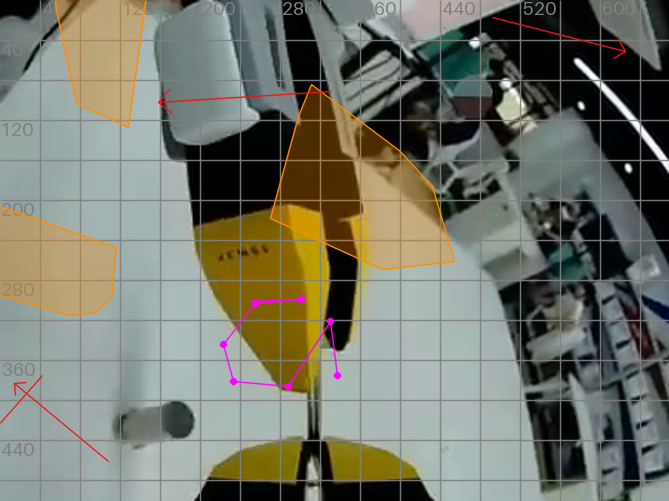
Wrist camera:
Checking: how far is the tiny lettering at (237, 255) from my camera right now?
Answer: about 0.091 metres
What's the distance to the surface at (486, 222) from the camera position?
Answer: about 3.291 metres
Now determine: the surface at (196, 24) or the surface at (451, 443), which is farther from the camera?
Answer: the surface at (451, 443)
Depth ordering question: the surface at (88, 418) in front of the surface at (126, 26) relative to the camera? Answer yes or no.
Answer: yes
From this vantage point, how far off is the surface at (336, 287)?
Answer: about 0.126 metres
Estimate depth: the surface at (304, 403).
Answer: about 0.313 metres
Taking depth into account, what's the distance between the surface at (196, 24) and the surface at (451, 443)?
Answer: about 0.562 metres
